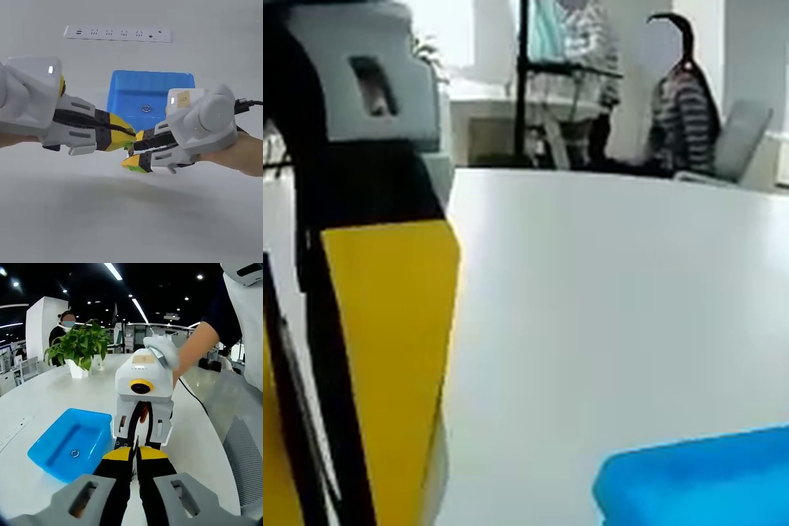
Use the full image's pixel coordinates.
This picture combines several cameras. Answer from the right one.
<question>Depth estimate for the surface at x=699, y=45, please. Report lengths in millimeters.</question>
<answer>4028 mm</answer>
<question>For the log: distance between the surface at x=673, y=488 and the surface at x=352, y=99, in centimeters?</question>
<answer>13.1 cm</answer>
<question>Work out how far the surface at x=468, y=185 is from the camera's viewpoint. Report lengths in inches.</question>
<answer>25.4 in</answer>
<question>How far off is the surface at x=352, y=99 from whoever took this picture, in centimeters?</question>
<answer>10.1 cm</answer>
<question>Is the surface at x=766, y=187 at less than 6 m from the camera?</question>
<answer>yep</answer>
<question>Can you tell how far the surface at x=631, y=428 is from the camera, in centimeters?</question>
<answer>24.2 cm</answer>
